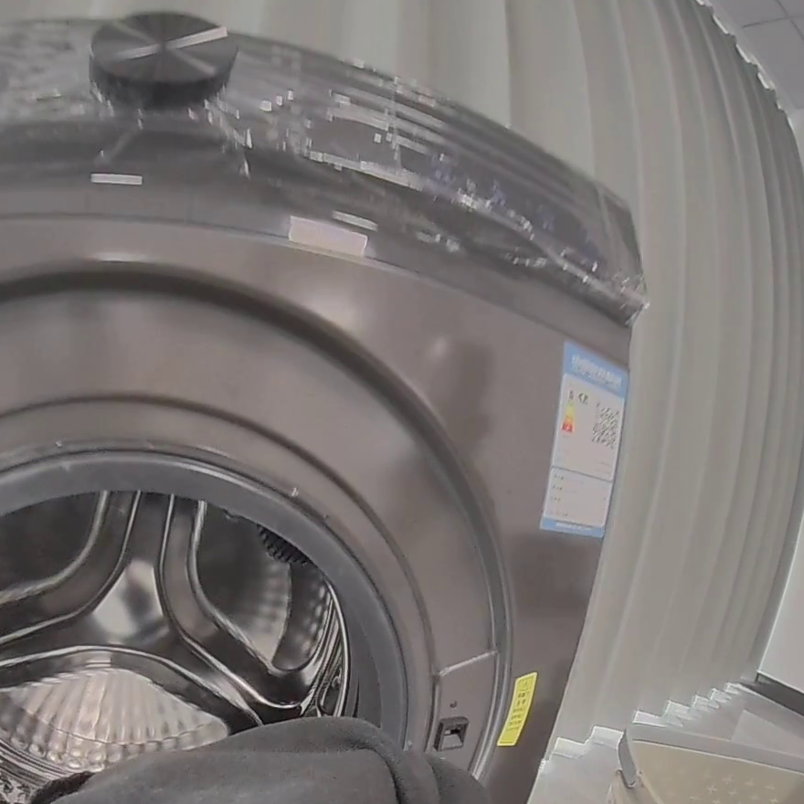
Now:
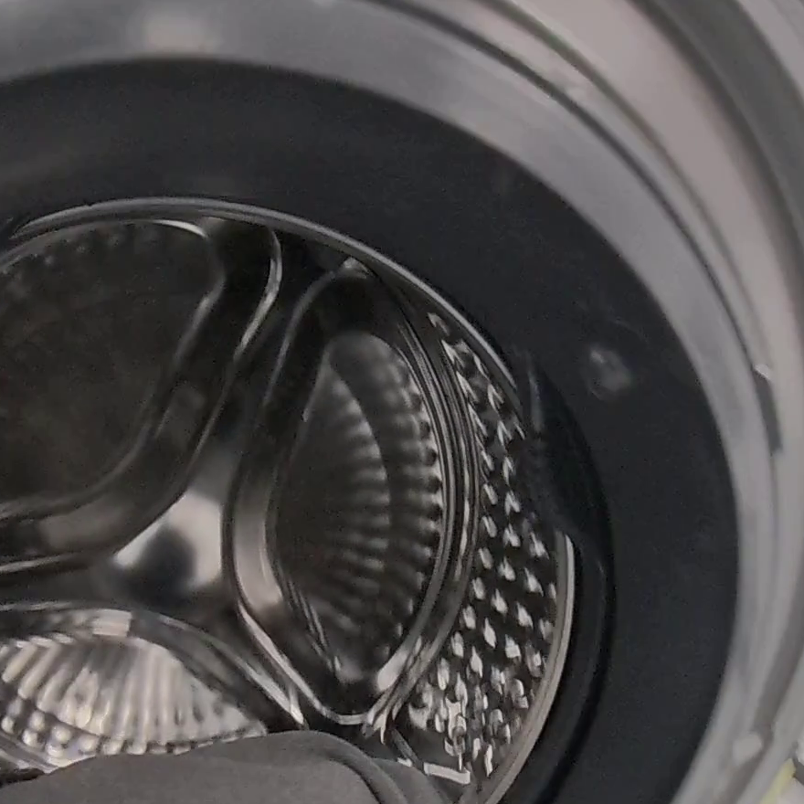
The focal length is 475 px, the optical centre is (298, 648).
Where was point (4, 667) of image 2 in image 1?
[27, 703]
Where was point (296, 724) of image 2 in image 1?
[246, 715]
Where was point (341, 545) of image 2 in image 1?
[257, 588]
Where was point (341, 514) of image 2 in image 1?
[246, 556]
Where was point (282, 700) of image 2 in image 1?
[231, 698]
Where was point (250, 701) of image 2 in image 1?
[207, 702]
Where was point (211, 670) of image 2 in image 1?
[173, 683]
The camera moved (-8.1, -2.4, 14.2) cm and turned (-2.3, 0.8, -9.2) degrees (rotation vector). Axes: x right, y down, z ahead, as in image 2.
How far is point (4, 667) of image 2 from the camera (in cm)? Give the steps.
Match in image 1: (27, 703)
Lens distortion: too large to triangulate
Depth by eye ≈ 34.5 cm
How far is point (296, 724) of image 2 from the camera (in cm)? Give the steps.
Match in image 1: (246, 715)
Lens distortion: small
Without the rotation = (246, 715) rotated by (2.3, -0.8, 9.2) degrees = (231, 686)
Parallax in x = 231 - 296 = -65 px
Pixels from centre = 231 - 298 = -67 px
Depth = (focal length * move right - pixels from centre * move ahead) / parallax = (475 * (-8.1) - (-67) * 14.2) / (-65) = (-3847.5 - (-951.4)) / (-65) = -2896.1 / (-65) = 44.6 cm
